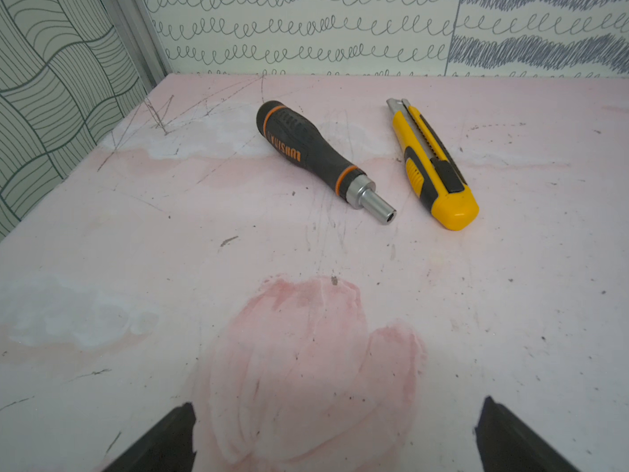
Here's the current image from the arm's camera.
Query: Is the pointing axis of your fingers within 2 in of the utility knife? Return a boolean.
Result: false
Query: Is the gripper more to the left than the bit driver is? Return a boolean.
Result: false
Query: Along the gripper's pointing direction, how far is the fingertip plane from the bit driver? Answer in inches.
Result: around 7.1 in
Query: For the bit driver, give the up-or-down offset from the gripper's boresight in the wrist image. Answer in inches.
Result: up: 2.1 in
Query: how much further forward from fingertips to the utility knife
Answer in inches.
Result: around 6.5 in
